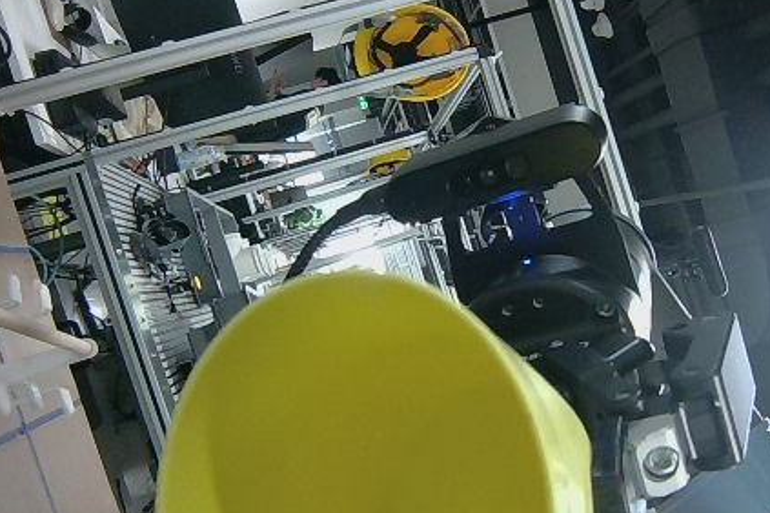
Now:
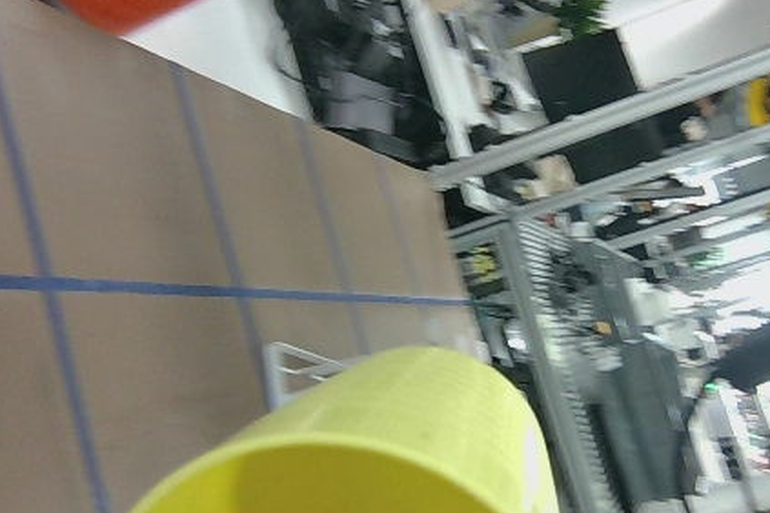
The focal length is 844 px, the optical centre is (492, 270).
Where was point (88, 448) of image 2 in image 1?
out of view
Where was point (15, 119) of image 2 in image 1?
out of view
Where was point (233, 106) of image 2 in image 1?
out of view
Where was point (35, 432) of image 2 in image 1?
out of view
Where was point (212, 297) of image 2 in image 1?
out of view
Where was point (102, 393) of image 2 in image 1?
out of view
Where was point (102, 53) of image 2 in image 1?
out of view
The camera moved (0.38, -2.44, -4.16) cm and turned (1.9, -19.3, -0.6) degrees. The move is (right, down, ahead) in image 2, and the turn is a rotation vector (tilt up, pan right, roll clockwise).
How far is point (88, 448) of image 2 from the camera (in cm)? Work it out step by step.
Same point in image 1: out of view, so can't triangulate
Estimated depth ~ 62.4 cm
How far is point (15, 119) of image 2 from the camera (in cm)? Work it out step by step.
Same point in image 1: out of view, so can't triangulate
Estimated depth ~ 66.4 cm
